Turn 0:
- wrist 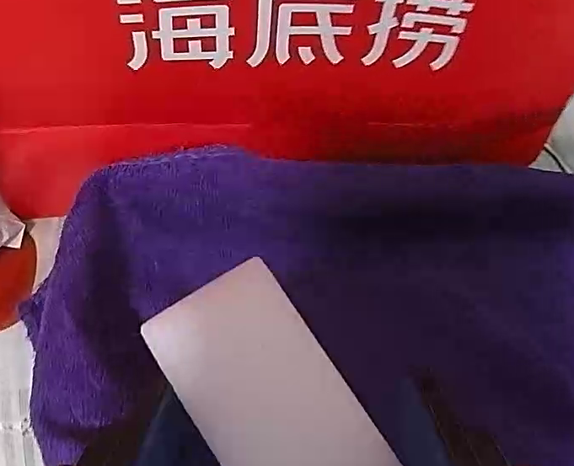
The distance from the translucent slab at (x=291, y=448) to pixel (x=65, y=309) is 8.3 cm.
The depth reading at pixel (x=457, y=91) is 15.9 cm.
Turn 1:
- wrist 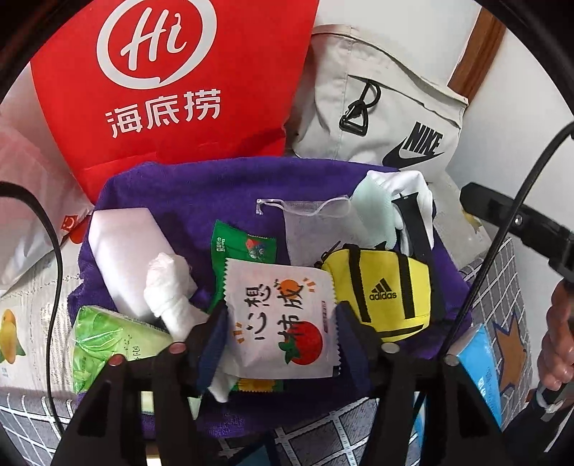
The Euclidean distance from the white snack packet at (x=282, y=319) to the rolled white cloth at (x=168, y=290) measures 6.0 cm.
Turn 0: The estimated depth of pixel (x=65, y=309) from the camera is 14.1 cm.
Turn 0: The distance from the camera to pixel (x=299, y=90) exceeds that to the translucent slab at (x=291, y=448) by 6.0 cm.
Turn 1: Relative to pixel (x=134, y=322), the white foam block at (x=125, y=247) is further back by 2.1 cm.
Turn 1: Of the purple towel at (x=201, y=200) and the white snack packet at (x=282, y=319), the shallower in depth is the white snack packet.
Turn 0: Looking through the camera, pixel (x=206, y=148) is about 16.9 cm away.
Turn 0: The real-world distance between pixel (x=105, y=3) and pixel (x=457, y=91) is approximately 11.1 cm.
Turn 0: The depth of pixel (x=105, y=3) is 11.8 cm.
